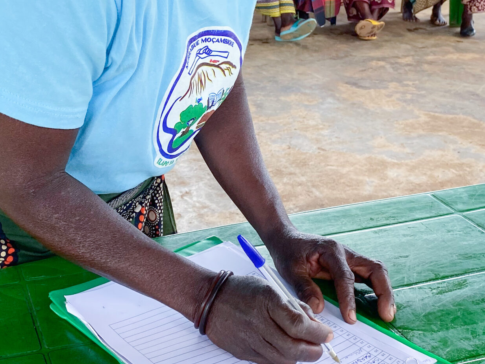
gripper opening for the blue ballpoint pen located at x=280, y=286 = 0.8 cm
